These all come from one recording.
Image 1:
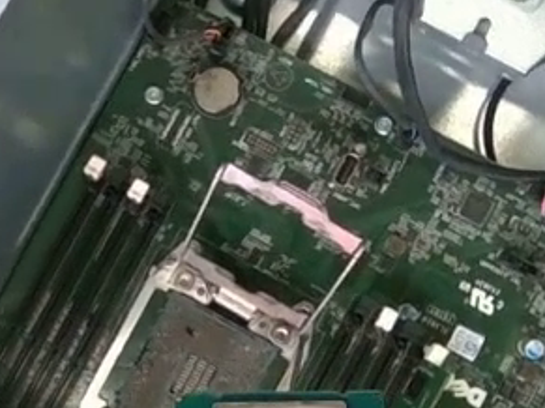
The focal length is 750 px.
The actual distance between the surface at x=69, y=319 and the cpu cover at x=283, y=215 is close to 10.1 cm.
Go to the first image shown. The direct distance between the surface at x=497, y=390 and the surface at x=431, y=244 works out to 6.8 cm.
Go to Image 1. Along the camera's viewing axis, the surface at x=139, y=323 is 31.6 cm out.
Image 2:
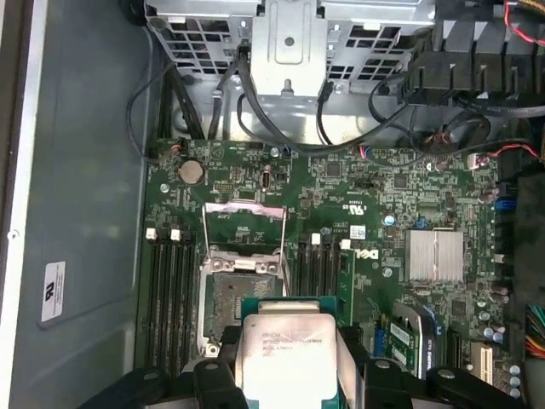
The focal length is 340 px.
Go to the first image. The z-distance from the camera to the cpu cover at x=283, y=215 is 32.2 cm.
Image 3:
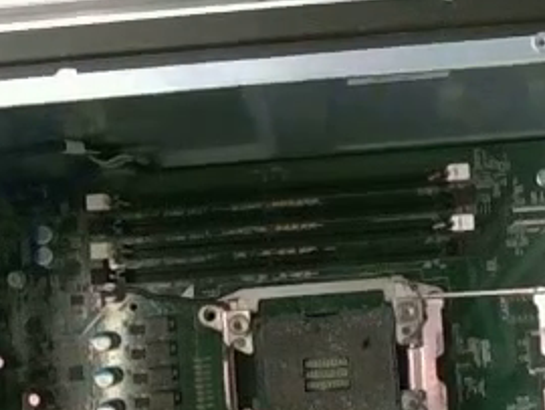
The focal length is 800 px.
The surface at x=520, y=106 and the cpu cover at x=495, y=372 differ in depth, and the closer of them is the surface at x=520, y=106.
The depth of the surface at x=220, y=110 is 27.4 cm.
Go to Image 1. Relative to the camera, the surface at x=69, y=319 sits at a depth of 31.3 cm.
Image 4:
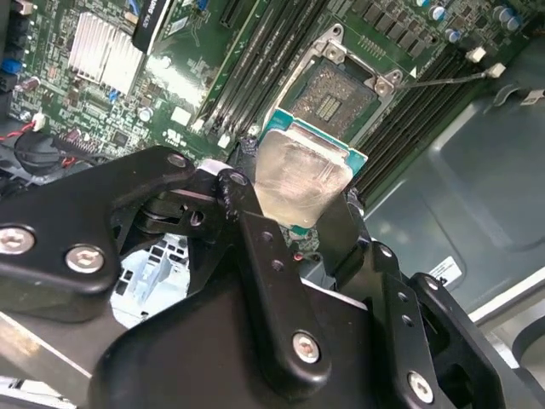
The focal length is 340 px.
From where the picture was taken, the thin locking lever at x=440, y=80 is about 24.7 cm away.
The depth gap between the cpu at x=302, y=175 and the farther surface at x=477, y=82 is 10.5 cm.
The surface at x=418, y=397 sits 6.4 cm from the camera.
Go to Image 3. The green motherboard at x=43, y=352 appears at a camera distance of 33.9 cm.
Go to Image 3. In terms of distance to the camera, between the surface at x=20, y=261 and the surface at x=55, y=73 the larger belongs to the surface at x=20, y=261.
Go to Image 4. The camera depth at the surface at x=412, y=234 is 25.5 cm.
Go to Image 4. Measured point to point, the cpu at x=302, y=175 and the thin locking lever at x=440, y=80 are 17.0 cm apart.
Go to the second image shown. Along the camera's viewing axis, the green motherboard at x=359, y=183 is 28.6 cm out.
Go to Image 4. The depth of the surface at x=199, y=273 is 10.2 cm.
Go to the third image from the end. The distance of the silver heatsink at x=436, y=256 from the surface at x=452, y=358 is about 8.3 cm.
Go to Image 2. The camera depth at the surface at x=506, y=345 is 27.3 cm.
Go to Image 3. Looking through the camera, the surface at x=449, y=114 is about 28.7 cm away.
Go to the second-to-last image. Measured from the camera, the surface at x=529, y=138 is 34.2 cm away.
